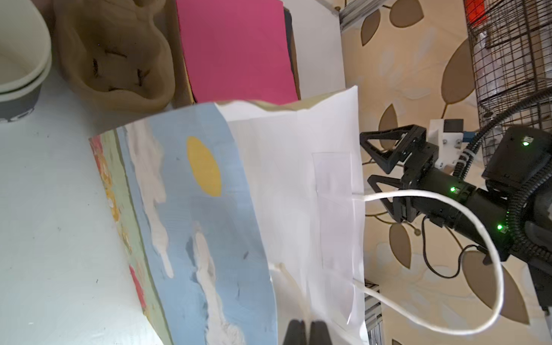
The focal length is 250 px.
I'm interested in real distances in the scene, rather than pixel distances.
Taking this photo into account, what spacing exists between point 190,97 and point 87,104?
0.375ft

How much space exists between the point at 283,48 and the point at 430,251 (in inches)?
20.89

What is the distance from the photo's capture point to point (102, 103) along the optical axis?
1.008ft

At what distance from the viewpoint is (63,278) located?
0.987 ft

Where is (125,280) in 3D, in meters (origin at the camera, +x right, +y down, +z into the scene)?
(-0.183, 0.126, 0.331)

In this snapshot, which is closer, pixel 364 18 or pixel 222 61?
pixel 222 61

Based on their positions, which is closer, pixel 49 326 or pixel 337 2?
pixel 49 326

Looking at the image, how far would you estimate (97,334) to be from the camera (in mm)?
307

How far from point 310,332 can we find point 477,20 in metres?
0.543

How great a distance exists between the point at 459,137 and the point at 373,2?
1.703 ft

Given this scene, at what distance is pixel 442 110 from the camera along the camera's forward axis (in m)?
0.549

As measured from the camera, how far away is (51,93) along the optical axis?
1.070 ft

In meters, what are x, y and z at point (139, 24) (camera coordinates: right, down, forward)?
(-0.157, -0.162, 0.337)

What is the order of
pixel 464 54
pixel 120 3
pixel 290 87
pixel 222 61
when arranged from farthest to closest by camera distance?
1. pixel 464 54
2. pixel 290 87
3. pixel 222 61
4. pixel 120 3

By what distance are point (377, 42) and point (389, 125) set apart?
0.730ft

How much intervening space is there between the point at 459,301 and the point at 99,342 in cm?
64.7

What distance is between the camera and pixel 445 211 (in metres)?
0.275

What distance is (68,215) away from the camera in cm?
31.3

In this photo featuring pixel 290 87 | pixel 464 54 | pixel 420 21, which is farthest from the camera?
pixel 420 21

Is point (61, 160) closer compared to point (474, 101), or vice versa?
point (61, 160)

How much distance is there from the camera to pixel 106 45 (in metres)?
0.343

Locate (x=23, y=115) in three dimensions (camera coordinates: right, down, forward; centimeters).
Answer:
(-24.8, -5.1, 29.4)

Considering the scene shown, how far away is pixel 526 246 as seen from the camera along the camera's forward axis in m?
0.211
